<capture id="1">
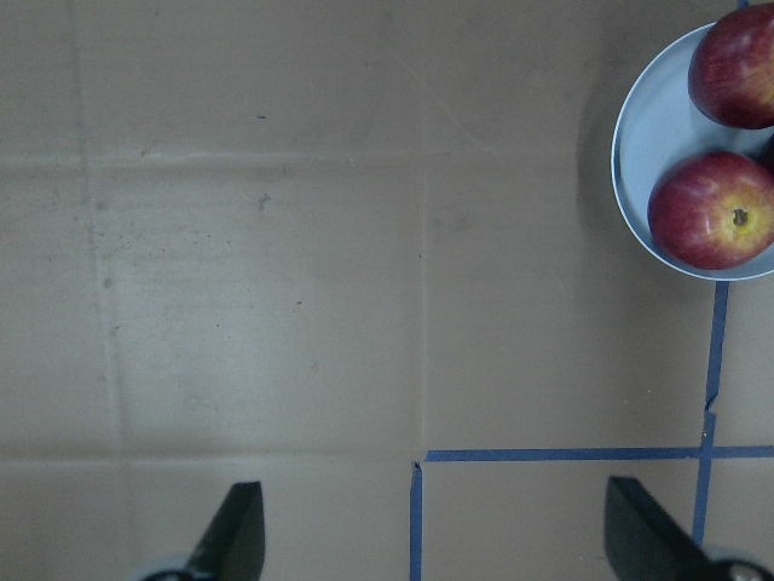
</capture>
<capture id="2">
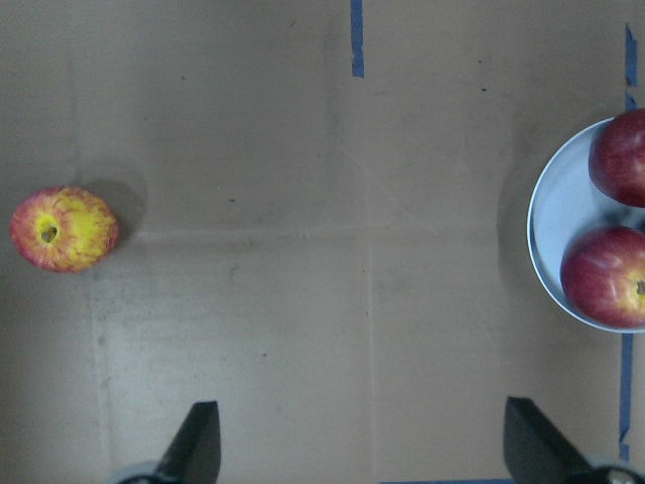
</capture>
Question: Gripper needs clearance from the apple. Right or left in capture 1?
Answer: left

